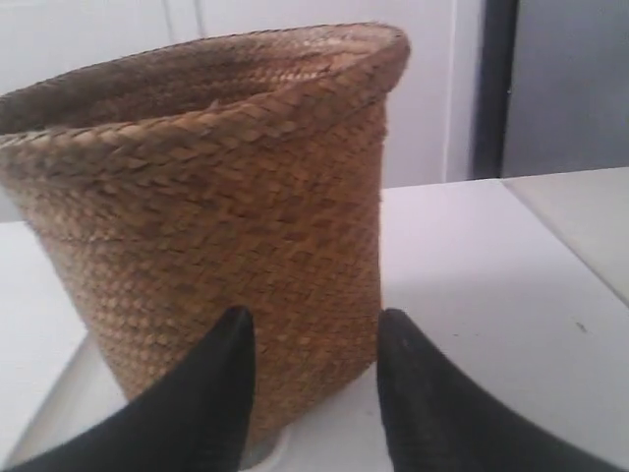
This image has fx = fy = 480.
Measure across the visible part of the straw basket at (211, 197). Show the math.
Actual size: about 18.6 cm
Edge pixels: (38, 237), (378, 237)
Size in the image = 378 - 38 = 340 px
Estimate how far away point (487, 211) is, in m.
0.62
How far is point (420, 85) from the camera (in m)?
0.90
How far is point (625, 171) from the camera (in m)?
0.71
